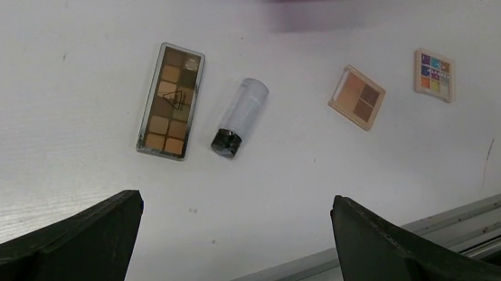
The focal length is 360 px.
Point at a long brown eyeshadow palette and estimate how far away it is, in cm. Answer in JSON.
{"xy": [167, 121], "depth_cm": 38.7}
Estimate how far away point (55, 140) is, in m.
0.351
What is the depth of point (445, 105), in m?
0.538
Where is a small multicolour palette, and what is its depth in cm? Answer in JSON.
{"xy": [434, 70], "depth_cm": 54.3}
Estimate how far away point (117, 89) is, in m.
0.381
